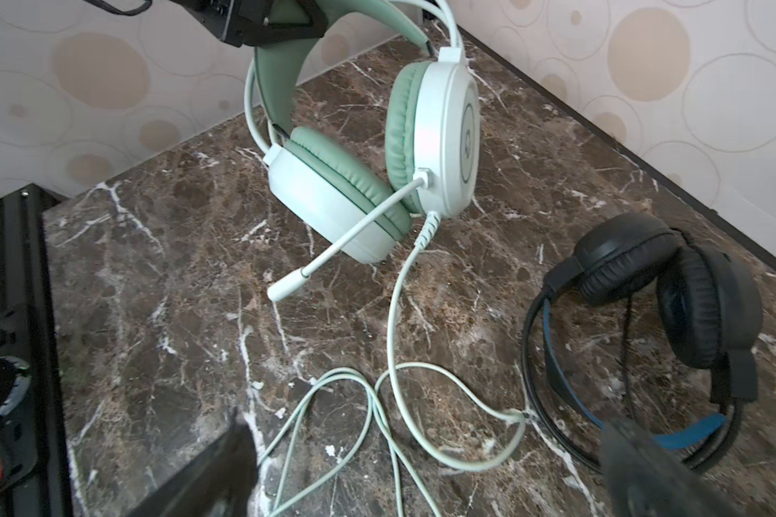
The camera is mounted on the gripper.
To close the gap between the mint headset at (358, 211) and the black headphones at (631, 248) by moving only the black headphones at (631, 248), which way should the arm slide it in the image, left or right?
=> left
In image coordinates where x increases rightward, what sign, negative or positive, does the horizontal displacement from the mint headset at (358, 211) to the black headphones at (631, 248) have?
=> positive
